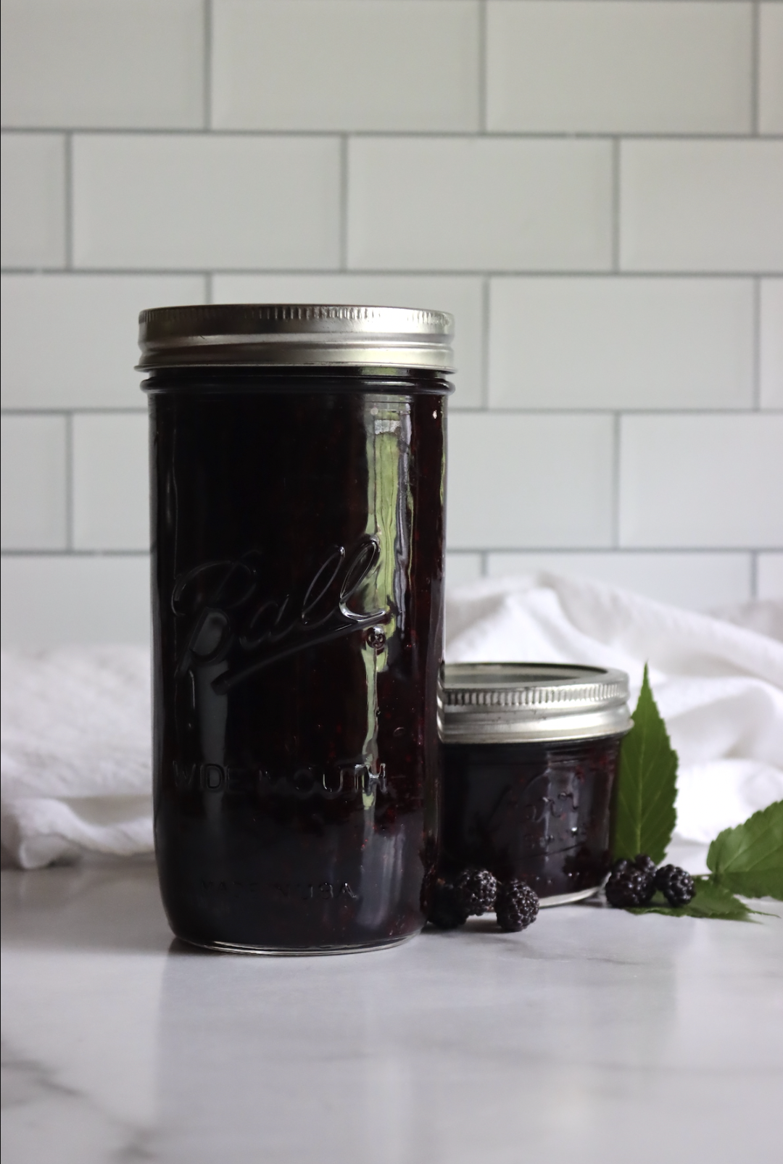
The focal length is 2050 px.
the silver metal jar lid at column 295, row 336 measured length: 92 mm
the green serrated leaf at column 644, row 785 to the silver metal jar lid at column 295, row 336 dist: 220 mm
sensor-to-silver metal jar lid at column 295, row 336 distance: 601 mm
